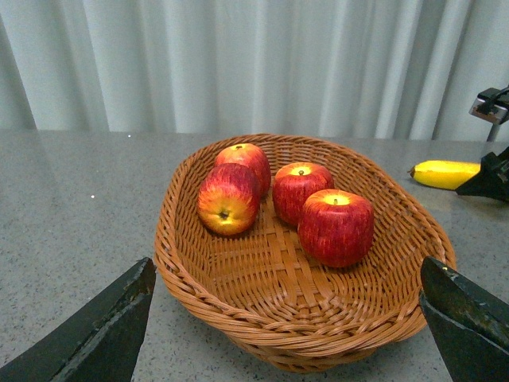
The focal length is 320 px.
### Estimate the left/right move needed to align the gripper with the banana basket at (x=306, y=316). Report lengths in cm.
Right by 3.3 centimeters.

### How far forward must the end effector still travel before its fingertips draw even with the red apple at (x=231, y=191), in cm?
19.4 centimeters.

### Which vertical way does the arm shift, in its camera's picture, to aim straight at the banana basket?
Down.

### Is the tool tip left of the red apple at (x=231, y=191)?
No.

### Still short of the banana basket after the jaws advance 5 centimeters straight ahead?
Yes.

